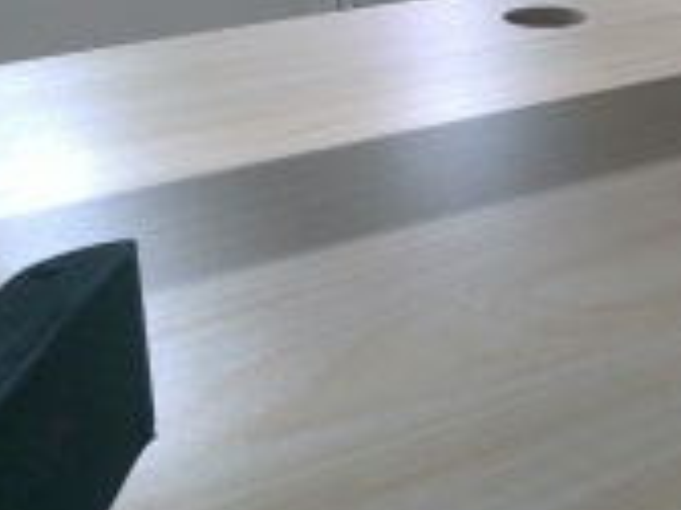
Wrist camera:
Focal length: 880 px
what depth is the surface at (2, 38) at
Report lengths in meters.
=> Approx. 1.340m.
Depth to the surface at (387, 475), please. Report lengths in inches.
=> Approx. 8.4in.
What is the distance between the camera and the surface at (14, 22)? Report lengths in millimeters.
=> Approx. 1336mm.
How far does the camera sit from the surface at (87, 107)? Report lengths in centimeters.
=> Approx. 44.4cm.
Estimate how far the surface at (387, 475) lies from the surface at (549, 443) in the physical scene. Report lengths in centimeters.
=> Approx. 4.1cm.
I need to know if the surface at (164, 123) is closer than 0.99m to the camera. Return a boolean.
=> True
